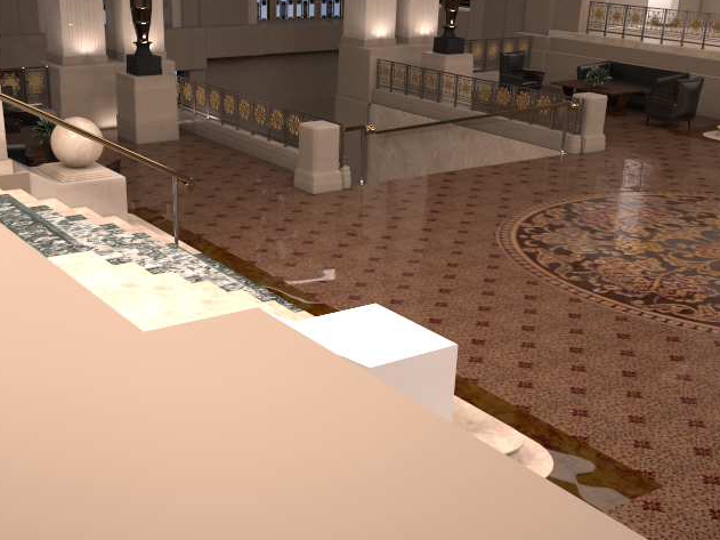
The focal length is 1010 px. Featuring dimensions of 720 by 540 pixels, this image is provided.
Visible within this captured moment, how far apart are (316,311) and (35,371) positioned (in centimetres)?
389

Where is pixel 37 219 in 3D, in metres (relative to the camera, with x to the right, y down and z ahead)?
(-2.50, -0.39, 7.74)

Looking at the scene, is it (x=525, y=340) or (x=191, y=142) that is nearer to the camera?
(x=525, y=340)

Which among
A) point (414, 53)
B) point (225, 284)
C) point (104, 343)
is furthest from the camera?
point (414, 53)

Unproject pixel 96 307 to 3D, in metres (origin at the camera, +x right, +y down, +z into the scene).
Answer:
(-1.60, 0.23, 6.02)

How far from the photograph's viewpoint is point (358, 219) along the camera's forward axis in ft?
38.0

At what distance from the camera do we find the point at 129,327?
18.9 ft

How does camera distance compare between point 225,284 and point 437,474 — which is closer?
point 437,474

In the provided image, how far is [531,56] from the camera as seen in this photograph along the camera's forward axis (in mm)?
21734

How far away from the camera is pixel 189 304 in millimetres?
6527

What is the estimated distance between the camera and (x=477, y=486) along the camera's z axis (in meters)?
4.22

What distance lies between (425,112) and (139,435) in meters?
14.0

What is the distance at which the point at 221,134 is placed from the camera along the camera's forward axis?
1516 centimetres

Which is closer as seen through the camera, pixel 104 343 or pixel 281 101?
pixel 104 343

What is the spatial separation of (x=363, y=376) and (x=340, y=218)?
21.2 ft

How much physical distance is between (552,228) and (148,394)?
740cm

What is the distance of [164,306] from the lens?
6.09m

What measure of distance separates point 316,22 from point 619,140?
11.8 m

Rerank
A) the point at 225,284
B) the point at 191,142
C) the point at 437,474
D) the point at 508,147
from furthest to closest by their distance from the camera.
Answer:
the point at 508,147 → the point at 191,142 → the point at 225,284 → the point at 437,474

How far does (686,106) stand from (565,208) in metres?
5.89

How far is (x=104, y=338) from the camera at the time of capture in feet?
18.3

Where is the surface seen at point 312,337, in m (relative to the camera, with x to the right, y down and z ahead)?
(-0.28, 0.39, 5.85)

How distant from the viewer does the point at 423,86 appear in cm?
1870
